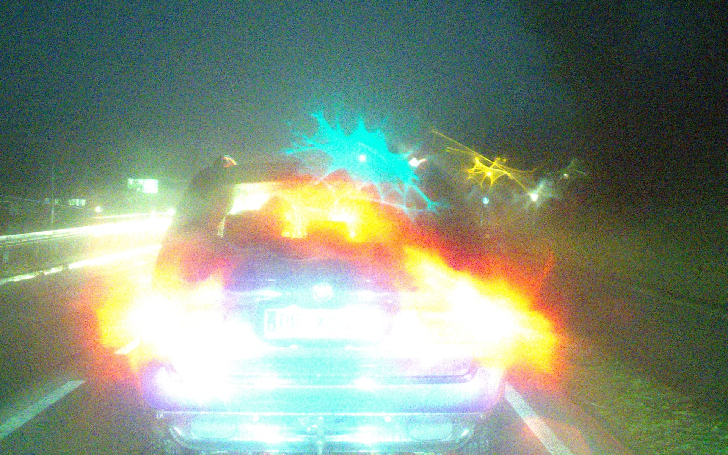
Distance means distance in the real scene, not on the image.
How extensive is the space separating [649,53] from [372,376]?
31.0 m

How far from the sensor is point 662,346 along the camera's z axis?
523 inches

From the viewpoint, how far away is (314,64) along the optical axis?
229 inches

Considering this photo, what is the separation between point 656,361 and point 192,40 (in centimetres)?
721

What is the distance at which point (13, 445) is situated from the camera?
825cm

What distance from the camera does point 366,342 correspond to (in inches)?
229

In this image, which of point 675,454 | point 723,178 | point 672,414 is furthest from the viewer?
point 723,178

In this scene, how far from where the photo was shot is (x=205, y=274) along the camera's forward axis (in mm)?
5883

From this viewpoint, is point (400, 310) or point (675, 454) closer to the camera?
point (400, 310)

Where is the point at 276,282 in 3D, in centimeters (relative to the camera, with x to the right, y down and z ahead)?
(-38, 27, 585)

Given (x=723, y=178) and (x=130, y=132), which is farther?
(x=723, y=178)

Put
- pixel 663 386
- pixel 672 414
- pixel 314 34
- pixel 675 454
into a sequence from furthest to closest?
1. pixel 663 386
2. pixel 672 414
3. pixel 675 454
4. pixel 314 34

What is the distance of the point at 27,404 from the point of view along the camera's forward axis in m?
9.58

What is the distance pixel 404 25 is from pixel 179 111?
1070 mm

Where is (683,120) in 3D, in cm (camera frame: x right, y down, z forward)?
(867, -274, 3497)

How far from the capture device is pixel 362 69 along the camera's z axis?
580 centimetres

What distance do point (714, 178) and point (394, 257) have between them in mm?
25499

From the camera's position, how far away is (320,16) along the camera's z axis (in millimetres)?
5861

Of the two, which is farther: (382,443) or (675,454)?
(675,454)

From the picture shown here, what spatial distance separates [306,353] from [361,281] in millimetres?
407

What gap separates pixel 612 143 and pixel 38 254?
744 inches

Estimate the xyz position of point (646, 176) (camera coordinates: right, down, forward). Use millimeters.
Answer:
(8235, -1325, 37558)

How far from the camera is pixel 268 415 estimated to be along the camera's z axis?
5.74m
